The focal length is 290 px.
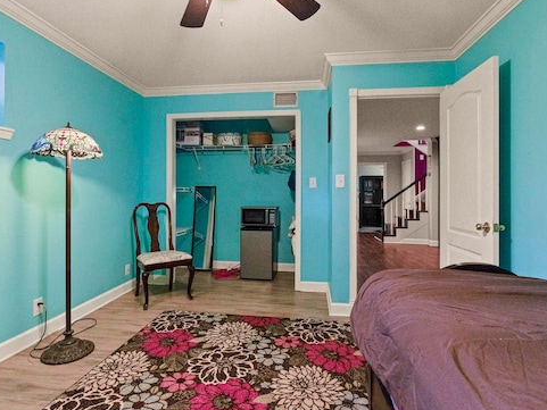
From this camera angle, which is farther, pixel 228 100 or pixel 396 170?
pixel 396 170

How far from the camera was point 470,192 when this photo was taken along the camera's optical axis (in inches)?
84.3

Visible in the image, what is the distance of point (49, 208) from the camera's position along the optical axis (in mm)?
2200

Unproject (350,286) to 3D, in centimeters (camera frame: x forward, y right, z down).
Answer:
(275, 71, 75)

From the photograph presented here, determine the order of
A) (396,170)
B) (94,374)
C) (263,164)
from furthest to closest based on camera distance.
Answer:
(396,170) > (263,164) > (94,374)

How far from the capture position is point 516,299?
0.92 m

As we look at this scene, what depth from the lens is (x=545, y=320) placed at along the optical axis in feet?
2.53

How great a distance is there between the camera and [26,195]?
6.62 ft

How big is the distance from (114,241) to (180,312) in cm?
105

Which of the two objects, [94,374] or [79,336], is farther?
[79,336]

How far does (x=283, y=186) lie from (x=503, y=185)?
8.62 feet

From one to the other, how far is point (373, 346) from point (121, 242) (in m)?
2.88

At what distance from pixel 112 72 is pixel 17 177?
4.79ft

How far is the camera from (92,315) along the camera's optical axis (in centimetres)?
260

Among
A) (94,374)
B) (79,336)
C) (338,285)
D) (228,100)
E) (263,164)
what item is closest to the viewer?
(94,374)

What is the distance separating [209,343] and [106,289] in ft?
4.62

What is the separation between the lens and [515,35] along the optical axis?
183cm

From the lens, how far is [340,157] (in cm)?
270

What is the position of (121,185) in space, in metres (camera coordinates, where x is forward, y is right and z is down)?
(3.07, -1.66, -0.22)

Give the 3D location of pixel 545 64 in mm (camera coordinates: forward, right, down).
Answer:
(1607, 1489, -780)

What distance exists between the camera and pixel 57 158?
225cm

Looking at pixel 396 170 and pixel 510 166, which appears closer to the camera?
pixel 510 166

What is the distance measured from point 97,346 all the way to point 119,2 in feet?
7.82
